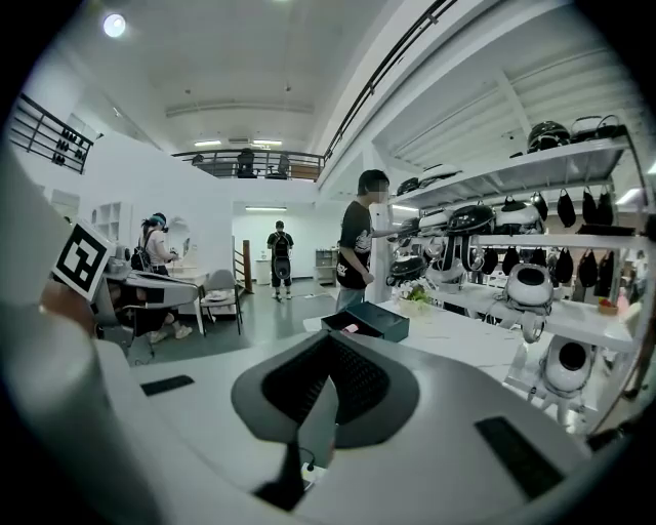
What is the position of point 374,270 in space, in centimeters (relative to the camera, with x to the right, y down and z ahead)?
(49.7, 17.6, 169.8)

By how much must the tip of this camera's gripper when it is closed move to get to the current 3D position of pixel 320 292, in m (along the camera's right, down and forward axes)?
(-0.246, 0.915, 3.745)

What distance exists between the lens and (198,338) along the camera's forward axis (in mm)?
1498

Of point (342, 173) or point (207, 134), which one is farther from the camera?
point (207, 134)

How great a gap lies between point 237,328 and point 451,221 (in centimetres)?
274.2

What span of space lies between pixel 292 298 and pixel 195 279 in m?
2.09

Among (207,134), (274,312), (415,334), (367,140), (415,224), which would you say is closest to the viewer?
(415,334)

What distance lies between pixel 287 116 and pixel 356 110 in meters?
4.04

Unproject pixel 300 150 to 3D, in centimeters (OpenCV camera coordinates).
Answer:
(-132.2, -467.6, 615.1)

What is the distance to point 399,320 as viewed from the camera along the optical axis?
55.3 cm

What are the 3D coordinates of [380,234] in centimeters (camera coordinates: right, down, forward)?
(51.7, -20.7, 154.3)

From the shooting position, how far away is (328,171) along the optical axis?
307.2 cm

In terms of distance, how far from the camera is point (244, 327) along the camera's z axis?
1987 millimetres

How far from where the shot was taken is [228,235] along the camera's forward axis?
2157 millimetres

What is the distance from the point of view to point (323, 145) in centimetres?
494.7

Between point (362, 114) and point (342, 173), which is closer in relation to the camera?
point (362, 114)

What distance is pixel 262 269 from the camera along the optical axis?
181.77 inches

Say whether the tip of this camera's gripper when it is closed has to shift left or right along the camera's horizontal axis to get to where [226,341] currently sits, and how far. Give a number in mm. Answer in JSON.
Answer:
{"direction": "left", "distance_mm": 1285}

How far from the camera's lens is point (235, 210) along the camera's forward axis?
14.657ft

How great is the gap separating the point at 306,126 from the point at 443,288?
708.8 centimetres

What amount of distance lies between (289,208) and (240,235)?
72.48 inches

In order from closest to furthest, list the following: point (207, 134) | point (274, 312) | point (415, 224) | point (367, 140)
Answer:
1. point (415, 224)
2. point (367, 140)
3. point (274, 312)
4. point (207, 134)

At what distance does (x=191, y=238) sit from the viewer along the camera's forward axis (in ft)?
6.15

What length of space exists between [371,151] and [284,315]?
2.76 m

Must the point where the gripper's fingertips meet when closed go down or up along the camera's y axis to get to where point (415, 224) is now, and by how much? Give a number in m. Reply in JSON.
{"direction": "up", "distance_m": 0.360}

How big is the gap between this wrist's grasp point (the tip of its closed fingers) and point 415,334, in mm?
626

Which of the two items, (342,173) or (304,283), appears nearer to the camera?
(342,173)
